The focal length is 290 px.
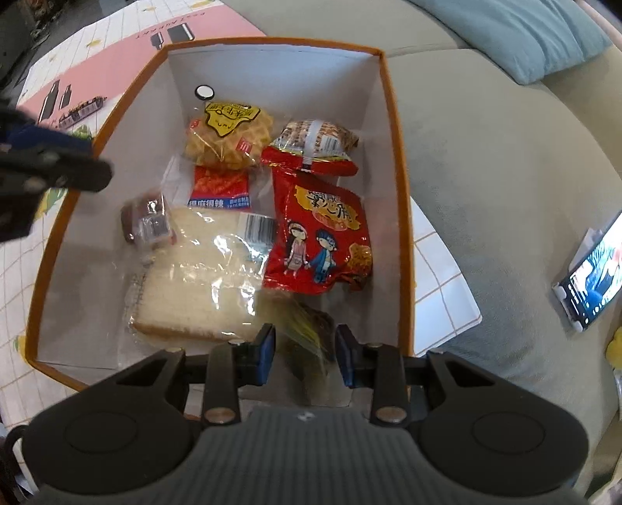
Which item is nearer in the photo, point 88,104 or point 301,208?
point 301,208

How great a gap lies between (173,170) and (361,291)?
0.24 meters

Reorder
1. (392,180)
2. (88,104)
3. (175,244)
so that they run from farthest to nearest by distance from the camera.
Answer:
(88,104) > (175,244) > (392,180)

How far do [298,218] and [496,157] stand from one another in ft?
1.01

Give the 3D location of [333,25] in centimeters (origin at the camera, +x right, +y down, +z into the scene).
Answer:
(5.0, -46.2, 42.6)

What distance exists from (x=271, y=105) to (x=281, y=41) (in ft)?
0.27

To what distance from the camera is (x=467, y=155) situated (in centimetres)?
31.8

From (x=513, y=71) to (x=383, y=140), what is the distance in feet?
1.60

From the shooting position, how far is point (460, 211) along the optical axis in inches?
11.52

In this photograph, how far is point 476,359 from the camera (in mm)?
245

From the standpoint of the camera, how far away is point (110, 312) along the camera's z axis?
0.650 ft

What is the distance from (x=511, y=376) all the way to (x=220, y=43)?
0.45 meters

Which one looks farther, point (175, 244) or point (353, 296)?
point (353, 296)

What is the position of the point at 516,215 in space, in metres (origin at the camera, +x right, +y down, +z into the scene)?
(0.257, -0.058, 0.290)

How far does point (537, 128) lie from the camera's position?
34.8cm

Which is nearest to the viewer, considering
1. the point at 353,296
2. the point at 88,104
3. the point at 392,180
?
the point at 392,180

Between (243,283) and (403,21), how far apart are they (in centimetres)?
65.3

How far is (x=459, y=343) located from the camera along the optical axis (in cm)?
25.1

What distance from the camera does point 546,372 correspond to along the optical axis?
9.12 inches

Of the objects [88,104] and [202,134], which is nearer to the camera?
[202,134]

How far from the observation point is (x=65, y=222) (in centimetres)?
14.1

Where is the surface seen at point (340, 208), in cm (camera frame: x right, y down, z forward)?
(2.8, -4.7, 24.7)

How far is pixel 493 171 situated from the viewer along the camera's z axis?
310 millimetres
